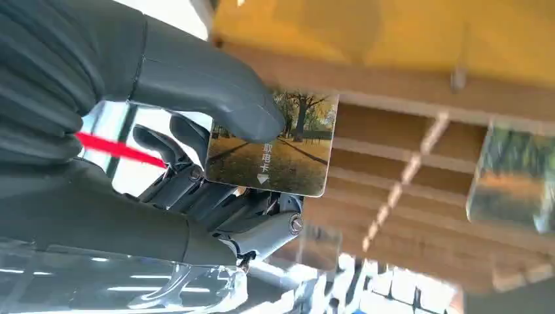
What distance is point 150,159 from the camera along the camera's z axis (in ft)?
3.598

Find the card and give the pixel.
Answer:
(274, 147)
